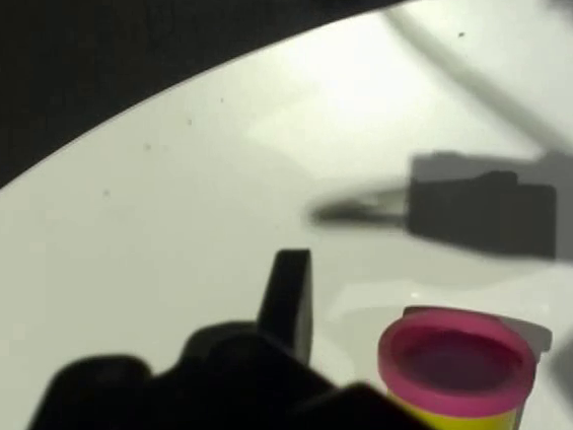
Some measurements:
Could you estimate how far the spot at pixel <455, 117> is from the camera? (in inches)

The camera is 9.5 in from the spot at pixel <455, 117>.

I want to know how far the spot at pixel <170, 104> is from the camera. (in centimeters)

26.5 cm or so.

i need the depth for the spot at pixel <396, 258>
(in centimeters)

The depth is 26.2 cm.

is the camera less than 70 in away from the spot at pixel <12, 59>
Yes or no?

Yes

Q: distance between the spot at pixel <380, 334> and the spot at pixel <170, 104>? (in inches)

4.4 in

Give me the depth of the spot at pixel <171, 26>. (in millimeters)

Its depth is about 1071 mm.

